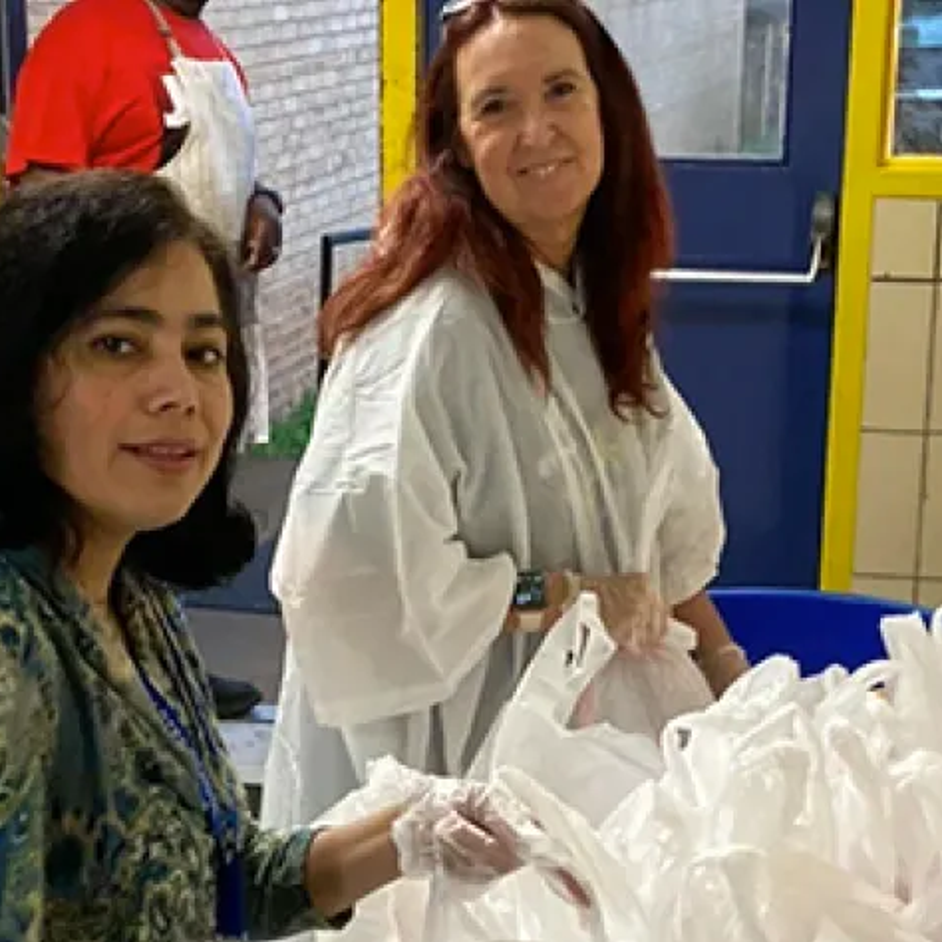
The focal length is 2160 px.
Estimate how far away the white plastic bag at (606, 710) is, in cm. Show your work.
Edge pixels: (680, 624), (571, 808)
Physical size ≈ 17.0 cm
Apparent size = √((680 - 571)² + (808 - 624)²) = 214 px
Distance = focal length · physical size / apparent size = 2160 · 17.0 / 214 = 171.6 cm
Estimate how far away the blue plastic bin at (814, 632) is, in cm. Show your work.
Edge pixels: (711, 597), (917, 608)
Physical size ≈ 24.2 cm
Apparent size = √((917 - 711)² + (608 - 597)²) = 206 px
Distance = focal length · physical size / apparent size = 2160 · 24.2 / 206 = 253.7 cm
